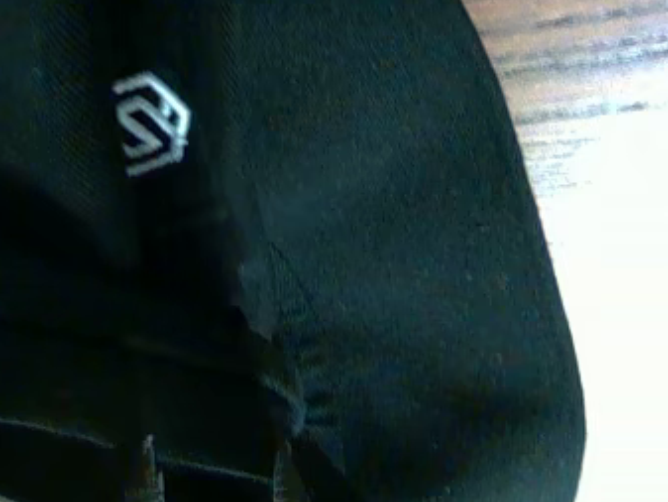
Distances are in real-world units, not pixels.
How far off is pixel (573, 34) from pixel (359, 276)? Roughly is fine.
Just about 7 centimeters.
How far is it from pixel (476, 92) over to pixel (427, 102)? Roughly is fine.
My estimate is 1 centimeter.
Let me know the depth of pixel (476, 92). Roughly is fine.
That's 14 centimeters.
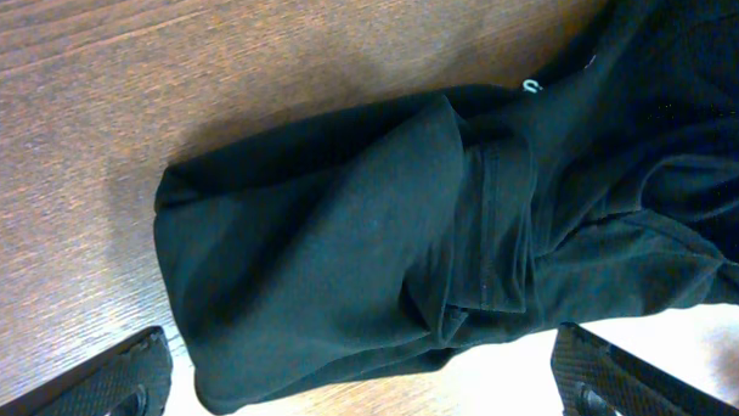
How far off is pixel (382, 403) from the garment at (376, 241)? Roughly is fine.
Just about 15 centimeters.
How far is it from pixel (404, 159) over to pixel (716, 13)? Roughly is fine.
My estimate is 21 centimeters.
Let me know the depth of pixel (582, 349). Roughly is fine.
That's 8 centimeters.
